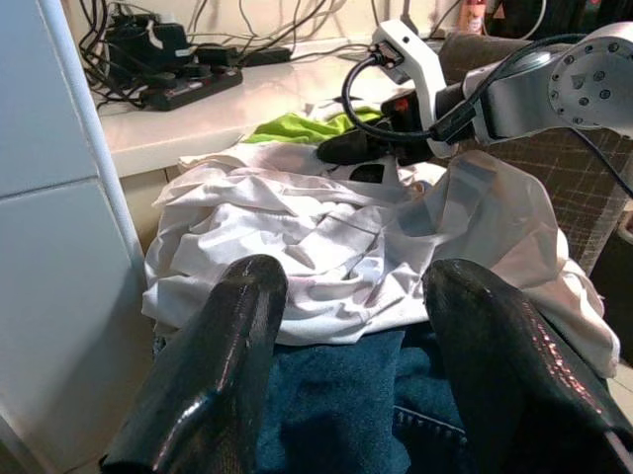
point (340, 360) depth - 219 mm
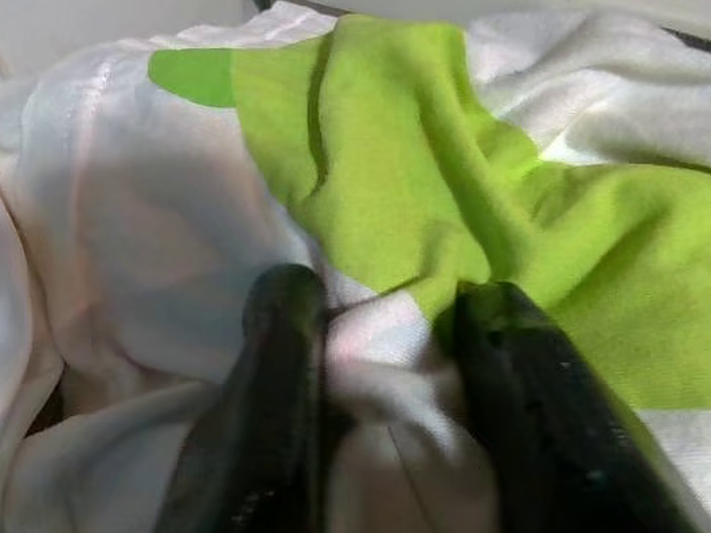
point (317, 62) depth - 128 mm
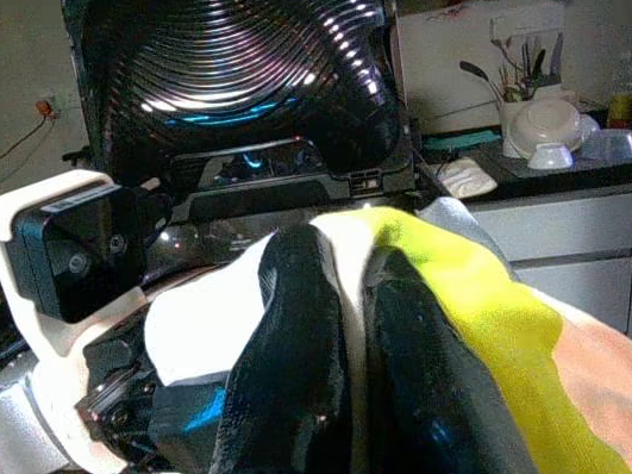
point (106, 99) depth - 695 mm
